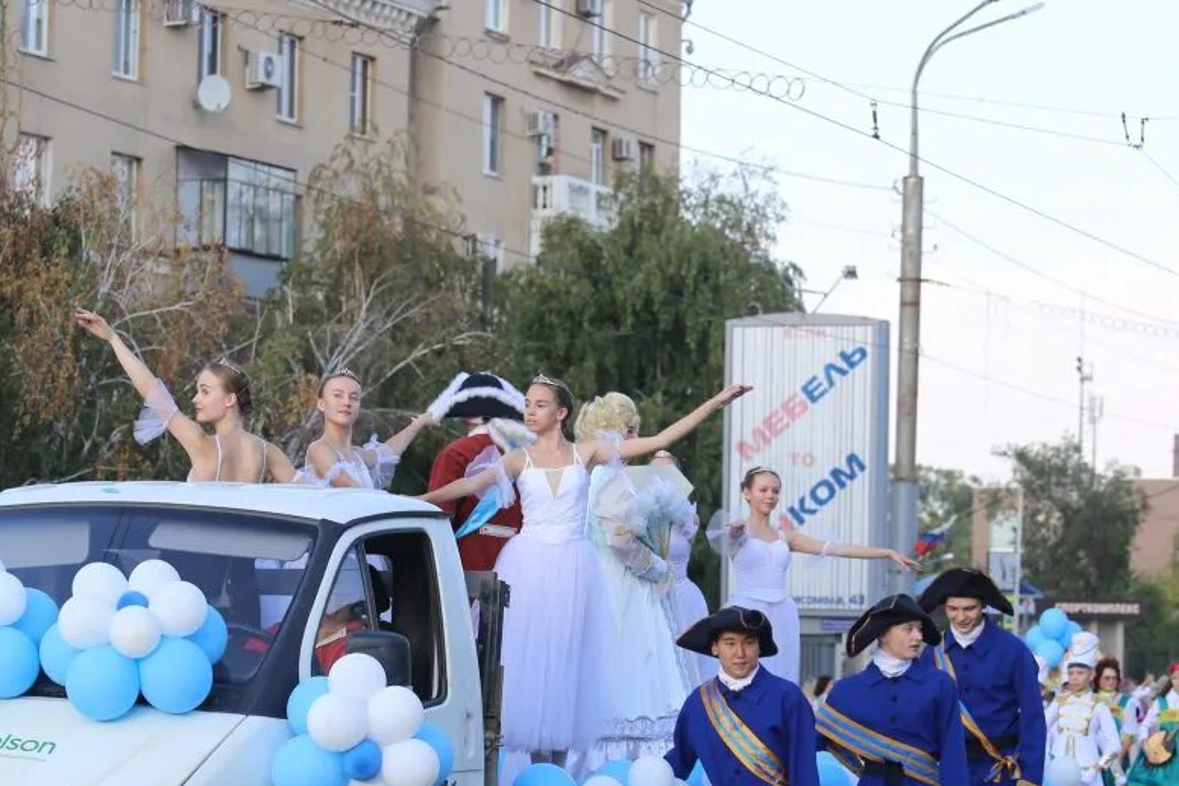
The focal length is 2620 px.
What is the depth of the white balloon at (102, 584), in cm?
871.9
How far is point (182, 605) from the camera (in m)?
8.586
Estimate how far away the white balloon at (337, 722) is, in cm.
850.8
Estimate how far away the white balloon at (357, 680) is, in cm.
865.6
